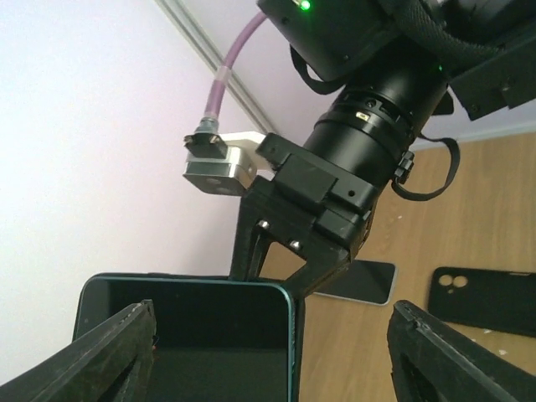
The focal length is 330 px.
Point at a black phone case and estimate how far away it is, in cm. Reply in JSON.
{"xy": [496, 301], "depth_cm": 39.7}
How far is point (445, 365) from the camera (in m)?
0.068
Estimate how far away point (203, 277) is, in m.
0.198
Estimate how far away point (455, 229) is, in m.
0.491
